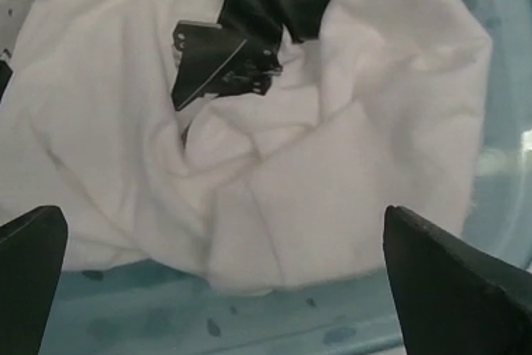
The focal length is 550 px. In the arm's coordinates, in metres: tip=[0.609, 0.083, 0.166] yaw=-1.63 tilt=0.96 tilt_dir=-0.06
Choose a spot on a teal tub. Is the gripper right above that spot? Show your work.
Teal tub: at (504, 38)
Where the gripper would land: (232, 207)
Error right in the image ≈ 0.119 m
Error up in the image ≈ 0.073 m
Image right, in the arm's axes = (cos(yaw), sin(yaw)) = (cos(-1.63), sin(-1.63)) = (-0.059, -0.998)
Image up, in the arm's axes = (-sin(yaw), cos(yaw)) = (0.998, -0.059)
Move = error right × image right + error up × image up = 0.119 × (-0.059, -0.998) + 0.073 × (0.998, -0.059) = (0.066, -0.123) m
Target = tip + move = (0.609, 0.083) + (0.066, -0.123) = (0.675, -0.040) m
Distance to move = √(0.066² + (-0.123)²) = 0.140 m
Lined up (within 0.02 m)? 0.140 ≥ 0.02, so no
